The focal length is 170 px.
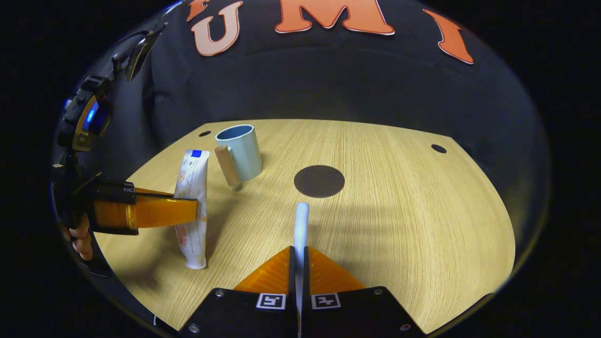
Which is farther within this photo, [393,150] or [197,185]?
[393,150]

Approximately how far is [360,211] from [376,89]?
0.47 metres

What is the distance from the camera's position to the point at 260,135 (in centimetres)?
47.9

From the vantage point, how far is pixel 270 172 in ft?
1.01

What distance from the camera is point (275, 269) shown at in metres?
0.10

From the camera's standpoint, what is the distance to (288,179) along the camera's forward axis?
0.28 metres

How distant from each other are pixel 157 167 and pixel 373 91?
75.8 centimetres

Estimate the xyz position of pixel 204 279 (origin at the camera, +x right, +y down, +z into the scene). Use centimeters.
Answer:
(-11.3, 14.6, 13.1)

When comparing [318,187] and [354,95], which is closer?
[318,187]

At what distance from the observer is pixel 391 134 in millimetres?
438

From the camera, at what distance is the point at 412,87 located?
1.290 ft

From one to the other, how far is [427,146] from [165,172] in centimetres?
73.8

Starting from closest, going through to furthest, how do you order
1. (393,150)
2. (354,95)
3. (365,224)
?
(365,224), (393,150), (354,95)

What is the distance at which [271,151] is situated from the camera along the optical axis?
38.1cm

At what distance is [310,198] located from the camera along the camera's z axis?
0.796 feet

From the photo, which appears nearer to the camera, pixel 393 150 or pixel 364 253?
pixel 364 253

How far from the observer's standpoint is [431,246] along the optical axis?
14.2 centimetres

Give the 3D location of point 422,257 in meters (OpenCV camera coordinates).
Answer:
(0.149, 0.117, 0.133)

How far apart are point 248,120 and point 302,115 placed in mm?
225

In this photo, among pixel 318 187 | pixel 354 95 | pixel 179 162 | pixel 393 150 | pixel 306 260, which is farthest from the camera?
pixel 354 95

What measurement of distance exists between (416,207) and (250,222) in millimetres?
244

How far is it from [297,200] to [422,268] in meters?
0.20

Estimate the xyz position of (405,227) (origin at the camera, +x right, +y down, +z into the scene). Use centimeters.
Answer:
(13.9, 8.6, 17.7)
